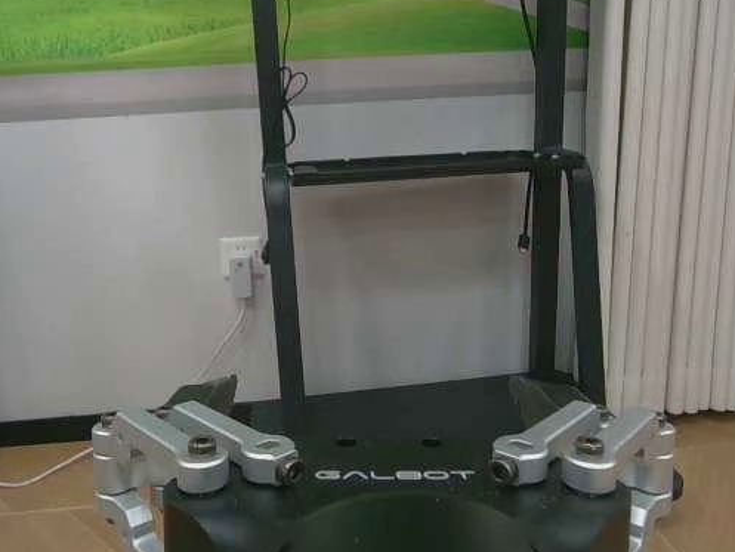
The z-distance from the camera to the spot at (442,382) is 128 centimeters.
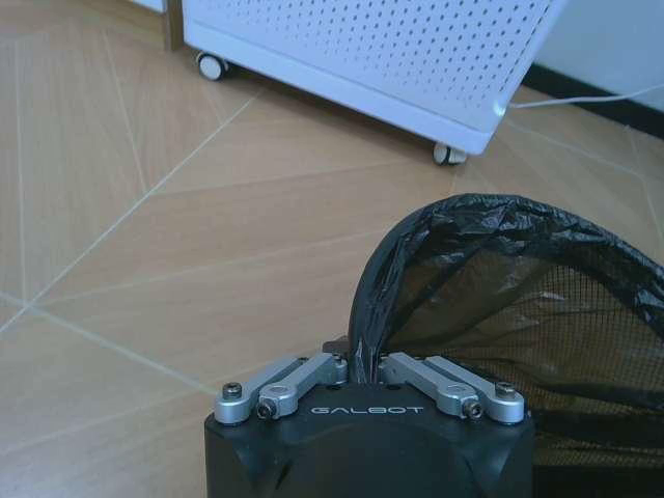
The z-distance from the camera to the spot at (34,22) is 72 centimeters.
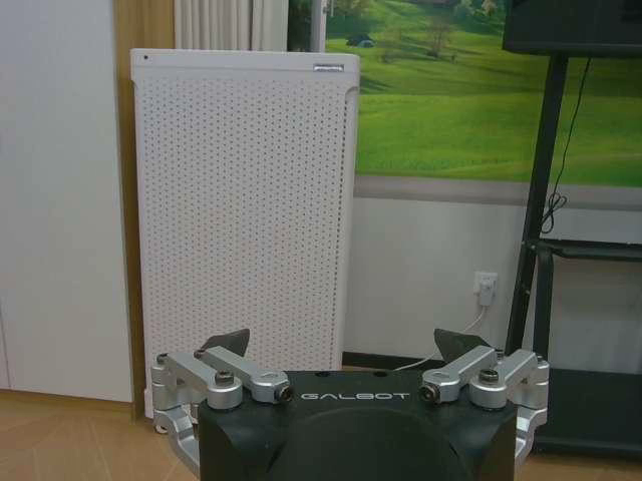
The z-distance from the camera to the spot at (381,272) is 153 centimeters.
